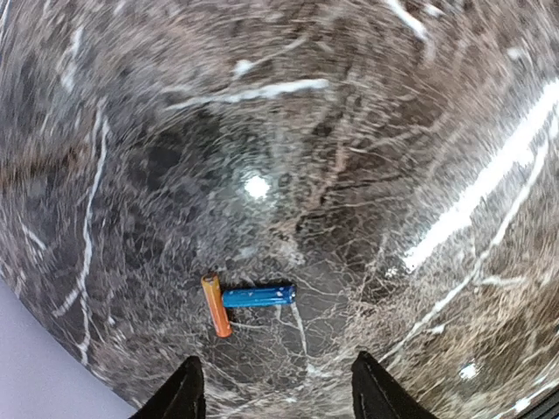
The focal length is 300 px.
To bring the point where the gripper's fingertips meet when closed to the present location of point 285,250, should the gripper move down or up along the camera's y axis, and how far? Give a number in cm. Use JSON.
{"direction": "up", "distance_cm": 3.3}

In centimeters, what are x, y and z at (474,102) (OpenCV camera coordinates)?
(9.9, -5.3, 11.7)

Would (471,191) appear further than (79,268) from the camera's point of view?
No

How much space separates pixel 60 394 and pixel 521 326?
1.497 ft

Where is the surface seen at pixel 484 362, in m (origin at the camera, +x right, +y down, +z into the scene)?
(0.153, 0.109, 0.159)

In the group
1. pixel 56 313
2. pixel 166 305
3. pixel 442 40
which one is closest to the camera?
pixel 442 40

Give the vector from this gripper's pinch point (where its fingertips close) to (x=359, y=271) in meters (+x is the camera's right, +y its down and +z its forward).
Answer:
(0.045, -0.021, 0.065)

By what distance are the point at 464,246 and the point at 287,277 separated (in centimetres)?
10.1

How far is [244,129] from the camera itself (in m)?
0.146

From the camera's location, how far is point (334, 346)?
6.95 inches

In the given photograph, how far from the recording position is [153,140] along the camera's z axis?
0.158 meters

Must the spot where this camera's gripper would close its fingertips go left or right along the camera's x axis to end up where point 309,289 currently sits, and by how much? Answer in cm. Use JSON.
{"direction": "right", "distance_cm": 1.9}

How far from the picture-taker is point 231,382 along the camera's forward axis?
209mm

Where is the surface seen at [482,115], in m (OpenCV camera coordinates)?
(0.104, -0.047, 0.117)

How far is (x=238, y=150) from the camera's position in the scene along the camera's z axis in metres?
0.150

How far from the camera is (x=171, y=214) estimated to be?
0.170 meters

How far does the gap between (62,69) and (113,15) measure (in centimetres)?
5.6

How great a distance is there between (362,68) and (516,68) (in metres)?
0.085

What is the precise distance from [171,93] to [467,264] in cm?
18.8

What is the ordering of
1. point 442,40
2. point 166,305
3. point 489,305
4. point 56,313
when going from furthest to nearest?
point 56,313 → point 166,305 → point 489,305 → point 442,40

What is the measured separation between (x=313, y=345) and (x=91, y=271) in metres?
0.176

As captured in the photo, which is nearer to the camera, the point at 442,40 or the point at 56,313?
the point at 442,40

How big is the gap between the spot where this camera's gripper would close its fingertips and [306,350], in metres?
0.100

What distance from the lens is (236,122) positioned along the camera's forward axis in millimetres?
146

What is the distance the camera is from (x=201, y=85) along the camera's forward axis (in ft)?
0.469

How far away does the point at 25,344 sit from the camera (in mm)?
259
